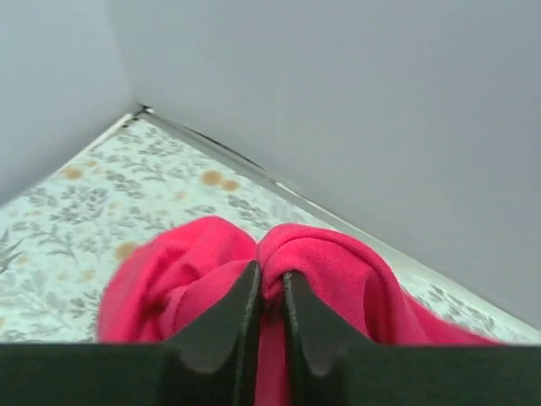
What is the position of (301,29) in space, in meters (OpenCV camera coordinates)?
(0.042, -0.230, 0.584)

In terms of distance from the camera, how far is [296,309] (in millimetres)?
99

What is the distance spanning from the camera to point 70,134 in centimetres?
86.5

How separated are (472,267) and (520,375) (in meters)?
0.666

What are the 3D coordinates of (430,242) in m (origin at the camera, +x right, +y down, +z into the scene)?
(0.242, 0.060, 0.660)

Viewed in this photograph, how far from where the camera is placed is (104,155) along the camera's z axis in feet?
2.773

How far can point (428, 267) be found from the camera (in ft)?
2.259

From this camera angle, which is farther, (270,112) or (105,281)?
(270,112)

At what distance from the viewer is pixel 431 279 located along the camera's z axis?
65.9 cm

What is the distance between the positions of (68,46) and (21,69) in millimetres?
93

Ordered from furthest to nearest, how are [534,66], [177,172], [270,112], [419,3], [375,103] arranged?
[177,172] → [270,112] → [375,103] → [419,3] → [534,66]

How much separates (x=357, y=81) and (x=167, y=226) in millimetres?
377

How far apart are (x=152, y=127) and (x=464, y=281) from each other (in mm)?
648

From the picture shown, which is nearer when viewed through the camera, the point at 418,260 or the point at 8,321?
the point at 8,321

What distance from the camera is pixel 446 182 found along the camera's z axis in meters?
0.578

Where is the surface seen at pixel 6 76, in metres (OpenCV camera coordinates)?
(-0.429, -0.205, 0.714)

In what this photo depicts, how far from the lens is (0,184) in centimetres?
78.9

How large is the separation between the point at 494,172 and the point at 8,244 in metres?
0.725

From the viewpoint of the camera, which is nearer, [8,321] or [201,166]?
[8,321]

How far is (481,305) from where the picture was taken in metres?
0.628

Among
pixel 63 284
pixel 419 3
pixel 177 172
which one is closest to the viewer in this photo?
pixel 419 3

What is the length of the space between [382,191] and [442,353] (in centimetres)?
64.8

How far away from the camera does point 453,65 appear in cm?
48.2
